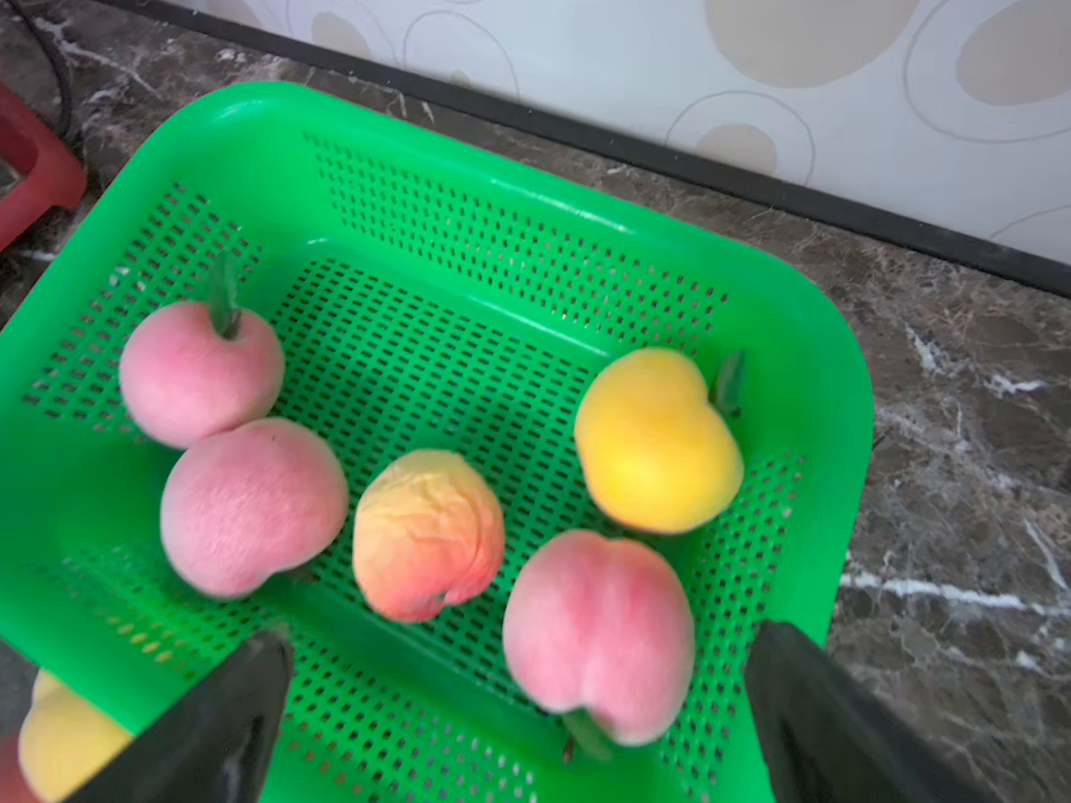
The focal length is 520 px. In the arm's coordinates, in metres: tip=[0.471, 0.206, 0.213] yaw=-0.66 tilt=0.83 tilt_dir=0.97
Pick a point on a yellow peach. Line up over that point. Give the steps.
Yellow peach: at (654, 444)
Where the gripper would land: (545, 607)
Gap right in the image ≈ 0.049 m
Gap up in the image ≈ 0.062 m
Image right, in the arm's axes = (cos(yaw), sin(yaw)) = (cos(-0.66), sin(-0.66)) = (0.790, -0.613)
Image up, in the arm's axes = (-sin(yaw), cos(yaw)) = (0.613, 0.790)
Move = gap right × image right + gap up × image up = 0.049 × (0.790, -0.613) + 0.062 × (0.613, 0.790) = (0.077, 0.019) m
Target = tip + move = (0.471, 0.206) + (0.077, 0.019) = (0.548, 0.225) m
Length of the move = √(0.077² + 0.019²) = 0.079 m
Lined up already (within 0.02 m)? 0.079 ≥ 0.02, so no
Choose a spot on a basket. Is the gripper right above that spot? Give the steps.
Basket: at (831, 411)
Where the gripper would land: (545, 607)
Gap right in the image ≈ 0.116 m
Gap up in the image ≈ 0.070 m
Image right, in the arm's axes = (cos(yaw), sin(yaw)) = (cos(-0.66), sin(-0.66)) = (0.790, -0.613)
Image up, in the arm's axes = (-sin(yaw), cos(yaw)) = (0.613, 0.790)
Move = gap right × image right + gap up × image up = 0.116 × (0.790, -0.613) + 0.070 × (0.613, 0.790) = (0.135, -0.016) m
Target = tip + move = (0.471, 0.206) + (0.135, -0.016) = (0.606, 0.190) m
Length of the move = √(0.135² + (-0.016)²) = 0.136 m
Lined up (within 0.02 m)? 0.136 ≥ 0.02, so no
